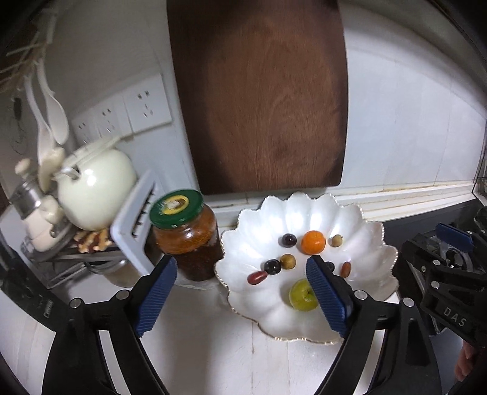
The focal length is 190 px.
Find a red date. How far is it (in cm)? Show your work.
Location: (257, 277)
Edge pixels: (248, 283), (265, 271)
Apparent size = sqrt((265 - 248)^2 + (283 - 271)^2) = 21 px
Physical size ≈ 3.3 cm
Depth = focal length * physical size / apparent size = 190 * 3.3 / 21 = 29.9 cm
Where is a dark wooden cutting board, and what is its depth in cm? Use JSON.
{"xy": [259, 97], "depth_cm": 23.9}
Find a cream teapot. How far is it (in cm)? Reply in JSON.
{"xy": [94, 188], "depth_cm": 20.8}
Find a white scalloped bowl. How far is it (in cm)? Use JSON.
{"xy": [370, 243], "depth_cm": 26.8}
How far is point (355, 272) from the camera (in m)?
0.260
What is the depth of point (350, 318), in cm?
5.9
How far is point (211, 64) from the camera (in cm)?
20.8
